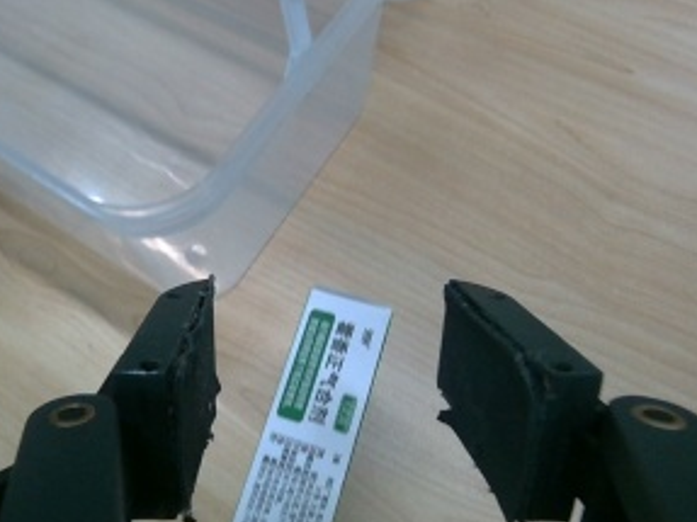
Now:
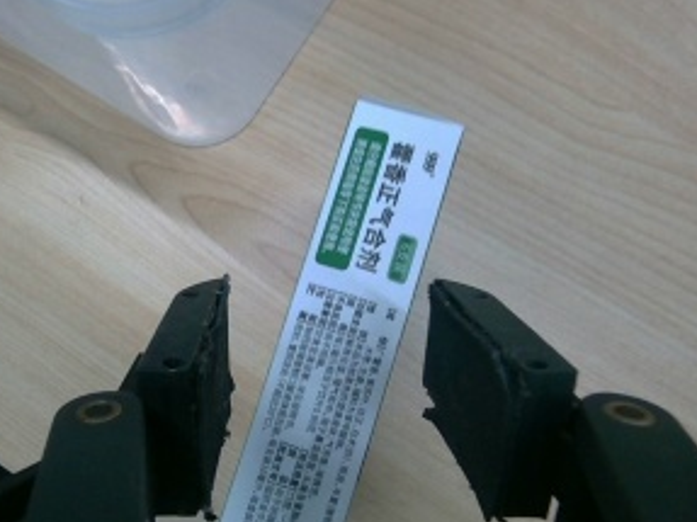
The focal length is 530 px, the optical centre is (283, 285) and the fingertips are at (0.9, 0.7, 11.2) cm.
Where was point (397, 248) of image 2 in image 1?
[341, 405]
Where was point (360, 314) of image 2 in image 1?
[312, 459]
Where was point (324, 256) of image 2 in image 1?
[284, 410]
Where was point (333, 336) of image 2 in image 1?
[290, 477]
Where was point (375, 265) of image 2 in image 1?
[323, 419]
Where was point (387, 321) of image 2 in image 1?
[333, 465]
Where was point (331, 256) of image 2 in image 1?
[289, 410]
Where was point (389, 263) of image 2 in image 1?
[335, 417]
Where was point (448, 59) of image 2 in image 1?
[400, 236]
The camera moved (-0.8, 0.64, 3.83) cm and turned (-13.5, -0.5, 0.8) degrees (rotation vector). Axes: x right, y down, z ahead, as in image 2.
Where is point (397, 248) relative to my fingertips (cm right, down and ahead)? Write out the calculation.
In image 1: (341, 405)
Lens distortion: small
Without the rotation = (341, 405) rotated by (13.5, 0.5, -0.8) degrees = (345, 277)
Disparity in x = 345 - 397 = -52 px
Pixels from centre = 345 - 283 = 62 px
Depth = (focal length · move right - pixels from centre · move ahead) / disparity = (530 · (-0.8) - 62 · 3.83) / (-52) = (-424 - 237.46) / (-52) = -661.46 / (-52) = 12.7 cm
Right of the camera = (x - centre x) · depth / focal length = (397 - 283) · 12.7 / 530 = 2.7 cm
Down from the camera = (y - centre y) · depth / focal length = (248 - 285) · 12.7 / 530 = -0.9 cm
From the fingertips = (right, down, depth) - fingertips = (2.7, -0.9, 12.7) - (0.9, 0.7, 11.2) = (1.8, -1.6, 1.5) cm
If I closed now, would that point be between the fingertips? no
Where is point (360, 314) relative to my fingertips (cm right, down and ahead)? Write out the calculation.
In image 1: (312, 459)
Lens distortion: small
Without the rotation = (312, 459) rotated by (13.5, 0.5, -0.8) degrees = (317, 328)
Disparity in x = 317 - 360 = -43 px
Pixels from centre = 317 - 283 = 34 px
Depth = (focal length · move right - pixels from centre · move ahead) / disparity = (530 · (-0.8) - 34 · 3.83) / (-43) = (-424 - 130.22) / (-43) = -554.22 / (-43) = 12.9 cm
Right of the camera = (x - centre x) · depth / focal length = (360 - 283) · 12.9 / 530 = 1.9 cm
Down from the camera = (y - centre y) · depth / focal length = (314 - 285) · 12.9 / 530 = 0.7 cm
From the fingertips = (right, down, depth) - fingertips = (1.9, 0.7, 12.9) - (0.9, 0.7, 11.2) = (1.0, 0.0, 1.7) cm
If I closed now, would that point be between the fingertips? no
